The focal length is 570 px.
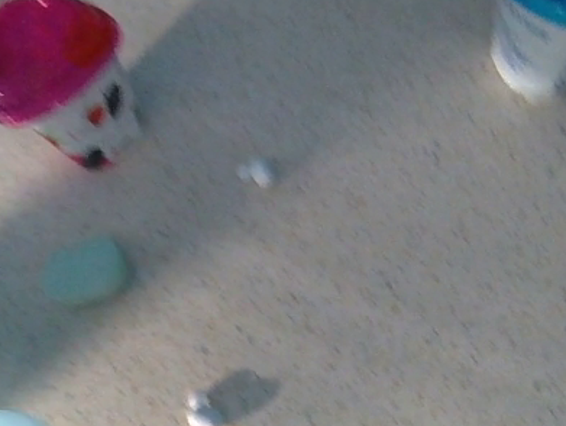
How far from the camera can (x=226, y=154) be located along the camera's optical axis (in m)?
0.421

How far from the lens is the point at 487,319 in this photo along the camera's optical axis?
33.9cm

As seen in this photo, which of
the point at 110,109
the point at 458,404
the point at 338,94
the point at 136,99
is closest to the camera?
the point at 458,404

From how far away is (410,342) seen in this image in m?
0.341

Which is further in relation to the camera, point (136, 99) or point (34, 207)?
point (136, 99)

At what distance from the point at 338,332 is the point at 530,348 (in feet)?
0.356

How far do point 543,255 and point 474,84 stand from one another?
0.431 feet

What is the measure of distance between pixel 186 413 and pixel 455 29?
0.331 m

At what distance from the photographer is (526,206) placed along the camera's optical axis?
0.366 m

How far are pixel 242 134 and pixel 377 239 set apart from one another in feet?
0.427

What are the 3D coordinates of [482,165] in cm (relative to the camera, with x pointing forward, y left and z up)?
(38.3, -12.9, 3.0)

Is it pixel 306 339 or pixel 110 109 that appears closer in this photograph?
pixel 306 339

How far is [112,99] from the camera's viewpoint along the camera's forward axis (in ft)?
1.269

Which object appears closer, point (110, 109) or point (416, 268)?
point (416, 268)

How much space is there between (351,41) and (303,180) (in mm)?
123

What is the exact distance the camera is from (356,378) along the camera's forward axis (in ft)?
1.102

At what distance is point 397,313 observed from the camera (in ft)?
1.146

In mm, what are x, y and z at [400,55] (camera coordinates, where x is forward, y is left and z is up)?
(433, -85, 115)

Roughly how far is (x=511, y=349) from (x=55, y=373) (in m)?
0.289

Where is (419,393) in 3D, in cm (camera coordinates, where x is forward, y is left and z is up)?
(32.7, -7.8, -10.4)

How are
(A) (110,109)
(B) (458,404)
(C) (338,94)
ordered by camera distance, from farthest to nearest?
(C) (338,94) → (A) (110,109) → (B) (458,404)

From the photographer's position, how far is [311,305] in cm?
36.0

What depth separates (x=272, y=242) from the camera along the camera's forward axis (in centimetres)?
38.4
